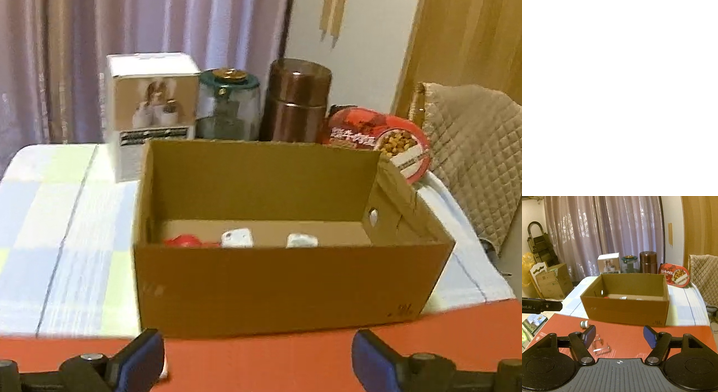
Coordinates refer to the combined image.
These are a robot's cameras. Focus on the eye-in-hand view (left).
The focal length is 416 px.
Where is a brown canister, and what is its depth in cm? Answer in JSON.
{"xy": [298, 102], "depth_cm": 65.7}
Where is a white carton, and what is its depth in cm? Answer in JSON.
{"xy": [151, 109], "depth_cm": 58.8}
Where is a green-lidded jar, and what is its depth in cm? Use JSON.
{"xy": [228, 104], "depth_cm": 63.5}
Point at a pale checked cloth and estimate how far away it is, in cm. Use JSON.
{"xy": [48, 237], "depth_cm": 51.5}
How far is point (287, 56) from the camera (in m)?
1.43
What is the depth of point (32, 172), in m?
0.63
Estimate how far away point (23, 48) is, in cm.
124.1
